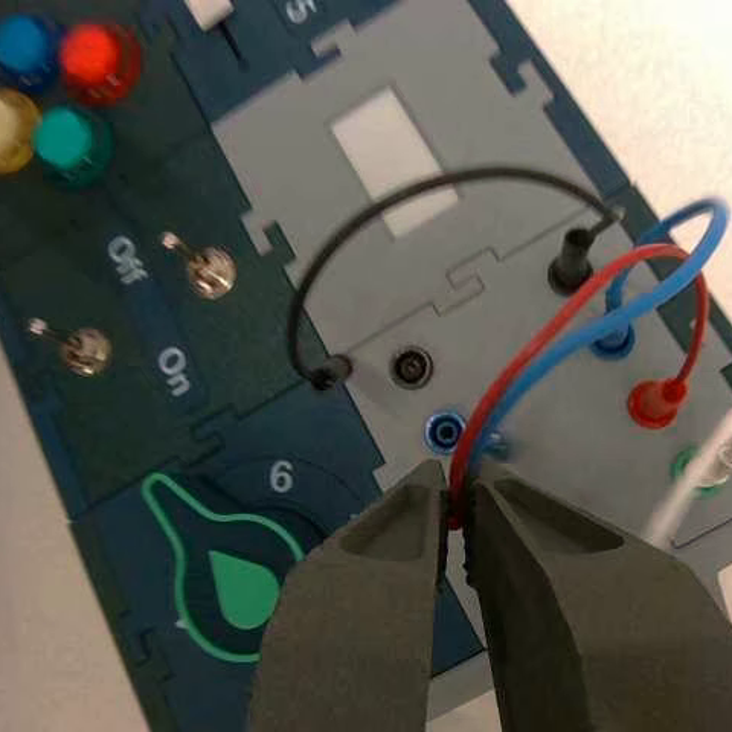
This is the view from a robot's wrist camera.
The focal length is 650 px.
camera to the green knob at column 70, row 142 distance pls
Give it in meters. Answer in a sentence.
The depth is 0.229m.

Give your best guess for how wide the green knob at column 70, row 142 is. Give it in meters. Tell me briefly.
0.028m, roughly.

